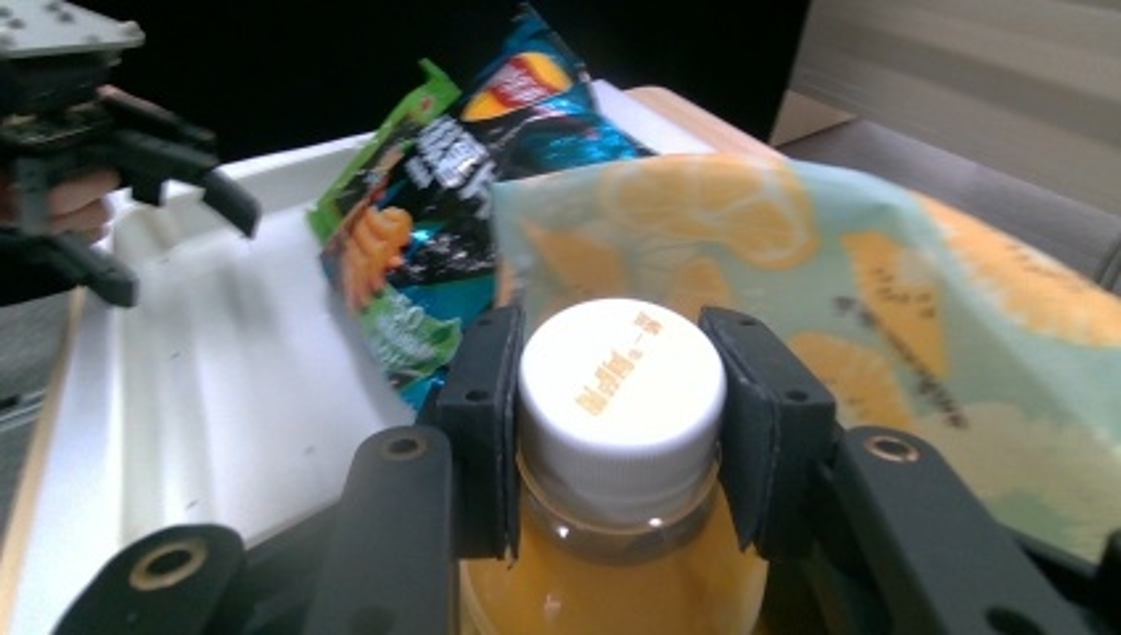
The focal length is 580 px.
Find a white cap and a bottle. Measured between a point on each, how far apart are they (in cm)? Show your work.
White cap: at (619, 379), depth ~ 8.5 cm
Bottle: at (633, 564), depth ~ 9.0 cm
Difference across the image ~ 3.0 cm
Depth difference = 9.0 - 8.5 = 0.5 cm
Total distance = sqrt(difference across the image**2 + depth difference**2) = sqrt(3.0**2 + 0.5**2) = 3.0 cm
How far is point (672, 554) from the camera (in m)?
0.090
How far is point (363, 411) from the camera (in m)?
0.303
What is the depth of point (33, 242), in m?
0.265
